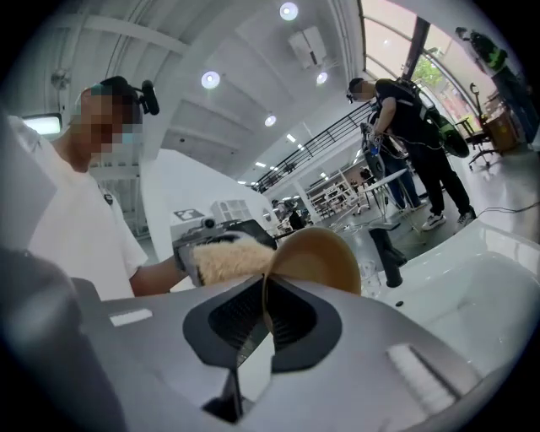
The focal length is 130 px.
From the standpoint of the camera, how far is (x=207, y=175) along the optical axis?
3247 mm

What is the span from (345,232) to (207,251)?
2.767m

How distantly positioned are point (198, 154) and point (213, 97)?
3.005m

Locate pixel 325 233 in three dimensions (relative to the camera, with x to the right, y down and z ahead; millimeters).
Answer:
(62, 23, 127)

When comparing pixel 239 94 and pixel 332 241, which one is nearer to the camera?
pixel 332 241

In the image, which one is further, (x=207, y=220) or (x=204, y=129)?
(x=204, y=129)

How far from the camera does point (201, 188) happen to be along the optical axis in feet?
9.520

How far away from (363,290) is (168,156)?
12.213 feet

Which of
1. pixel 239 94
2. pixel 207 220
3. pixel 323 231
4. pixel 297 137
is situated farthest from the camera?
pixel 297 137

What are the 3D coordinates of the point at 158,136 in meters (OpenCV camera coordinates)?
(-1.351, -0.937, 1.150)

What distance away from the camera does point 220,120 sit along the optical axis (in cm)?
484.7

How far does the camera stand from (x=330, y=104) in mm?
4844

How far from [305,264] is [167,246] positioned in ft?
5.577

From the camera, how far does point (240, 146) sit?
22.242 feet

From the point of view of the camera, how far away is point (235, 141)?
6.304 m

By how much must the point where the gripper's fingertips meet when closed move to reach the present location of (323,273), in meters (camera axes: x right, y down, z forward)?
(0.074, 0.021, 0.029)

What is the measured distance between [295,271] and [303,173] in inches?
241.64

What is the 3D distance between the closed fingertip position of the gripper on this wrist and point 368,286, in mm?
330

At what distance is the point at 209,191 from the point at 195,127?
3.902 meters

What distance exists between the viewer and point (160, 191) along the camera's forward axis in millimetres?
1428

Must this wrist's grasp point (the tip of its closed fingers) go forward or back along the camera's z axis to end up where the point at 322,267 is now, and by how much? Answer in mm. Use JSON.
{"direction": "forward", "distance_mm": 30}

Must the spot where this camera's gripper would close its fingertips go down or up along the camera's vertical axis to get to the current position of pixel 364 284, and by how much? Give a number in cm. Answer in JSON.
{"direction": "down", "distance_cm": 13.2}

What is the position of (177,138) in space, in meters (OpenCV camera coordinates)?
(-3.992, -3.256, 4.536)

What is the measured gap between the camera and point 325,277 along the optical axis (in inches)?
5.29

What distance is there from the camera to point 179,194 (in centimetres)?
234.3

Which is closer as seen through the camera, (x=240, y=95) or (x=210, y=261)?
(x=210, y=261)

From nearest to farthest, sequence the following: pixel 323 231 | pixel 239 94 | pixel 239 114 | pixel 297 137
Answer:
1. pixel 323 231
2. pixel 239 94
3. pixel 239 114
4. pixel 297 137
